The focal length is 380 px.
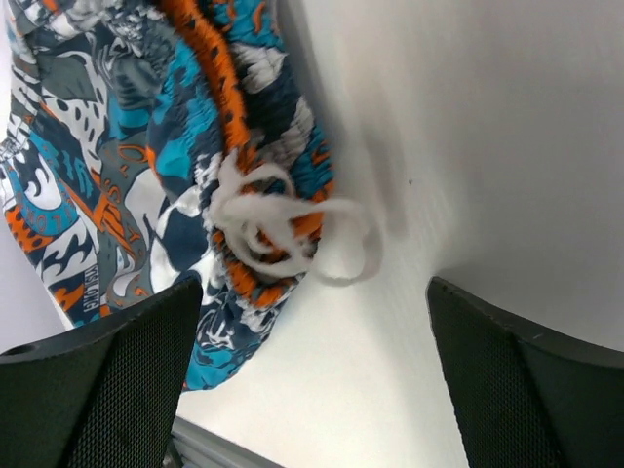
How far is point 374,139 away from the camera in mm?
154

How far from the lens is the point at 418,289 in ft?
0.542

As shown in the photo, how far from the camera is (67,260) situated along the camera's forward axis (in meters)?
0.344

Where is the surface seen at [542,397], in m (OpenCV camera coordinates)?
(0.044, 0.032, 0.072)

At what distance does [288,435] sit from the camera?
280mm

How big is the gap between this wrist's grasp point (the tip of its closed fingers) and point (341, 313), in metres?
0.061

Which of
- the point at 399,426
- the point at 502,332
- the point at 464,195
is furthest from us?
the point at 399,426

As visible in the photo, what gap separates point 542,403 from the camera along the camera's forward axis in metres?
0.072

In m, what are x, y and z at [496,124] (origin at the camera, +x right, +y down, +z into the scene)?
(0.060, -0.033, 0.124)

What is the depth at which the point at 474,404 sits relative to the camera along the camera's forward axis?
4.11 inches

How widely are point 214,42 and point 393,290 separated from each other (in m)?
0.123

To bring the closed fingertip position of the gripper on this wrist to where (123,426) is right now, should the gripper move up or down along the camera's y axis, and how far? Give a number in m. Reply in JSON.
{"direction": "down", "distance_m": 0.029}

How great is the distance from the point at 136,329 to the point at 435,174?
4.35 inches

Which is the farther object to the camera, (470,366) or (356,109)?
(356,109)

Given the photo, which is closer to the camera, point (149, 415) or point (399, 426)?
point (149, 415)

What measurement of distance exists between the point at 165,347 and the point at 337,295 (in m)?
0.104

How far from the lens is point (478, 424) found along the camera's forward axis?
102 mm

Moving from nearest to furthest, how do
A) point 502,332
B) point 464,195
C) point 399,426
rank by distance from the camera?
point 502,332 < point 464,195 < point 399,426

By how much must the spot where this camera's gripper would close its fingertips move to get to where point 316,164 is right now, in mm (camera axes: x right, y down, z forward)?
(4, -41, 1)

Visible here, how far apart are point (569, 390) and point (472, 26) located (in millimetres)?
104

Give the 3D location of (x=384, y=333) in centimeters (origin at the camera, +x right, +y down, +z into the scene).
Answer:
(3.6, 5.2, 18.7)

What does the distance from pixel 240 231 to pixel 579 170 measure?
0.113m

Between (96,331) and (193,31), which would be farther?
(193,31)

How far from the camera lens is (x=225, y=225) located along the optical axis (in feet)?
0.475

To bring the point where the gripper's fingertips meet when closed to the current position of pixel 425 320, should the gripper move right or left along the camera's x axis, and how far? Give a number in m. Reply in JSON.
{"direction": "right", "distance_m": 0.052}

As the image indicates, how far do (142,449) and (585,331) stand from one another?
0.140 m

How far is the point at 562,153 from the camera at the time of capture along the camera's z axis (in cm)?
11.5
